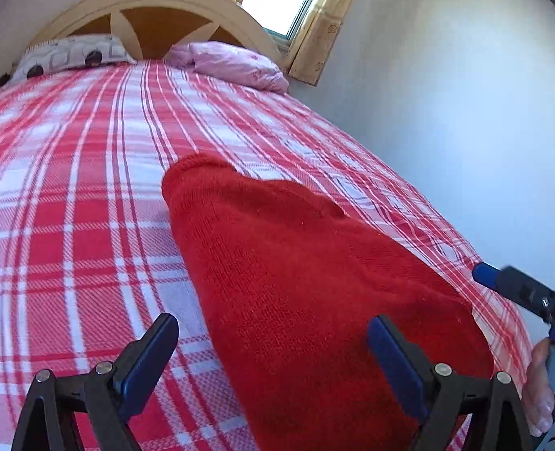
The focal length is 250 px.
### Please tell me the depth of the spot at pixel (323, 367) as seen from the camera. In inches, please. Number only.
4.0

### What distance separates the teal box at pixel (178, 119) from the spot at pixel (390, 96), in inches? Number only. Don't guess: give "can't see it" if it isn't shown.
can't see it

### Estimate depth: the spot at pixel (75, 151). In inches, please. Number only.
8.5

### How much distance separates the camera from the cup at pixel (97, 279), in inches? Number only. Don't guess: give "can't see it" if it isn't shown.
can't see it

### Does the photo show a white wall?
yes

